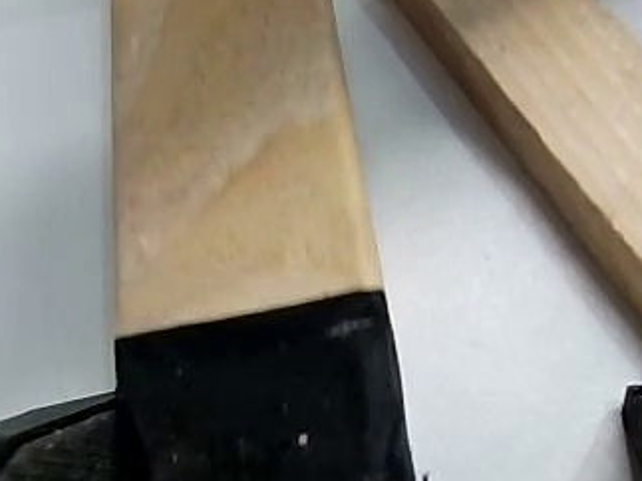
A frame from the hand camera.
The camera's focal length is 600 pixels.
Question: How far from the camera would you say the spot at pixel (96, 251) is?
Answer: 116 millimetres

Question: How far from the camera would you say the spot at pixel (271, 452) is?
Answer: 77 millimetres

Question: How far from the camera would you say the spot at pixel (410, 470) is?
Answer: 76 millimetres

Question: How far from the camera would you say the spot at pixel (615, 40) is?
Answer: 114 millimetres

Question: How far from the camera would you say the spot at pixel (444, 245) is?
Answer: 108 millimetres

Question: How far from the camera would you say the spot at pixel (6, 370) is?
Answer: 105 millimetres

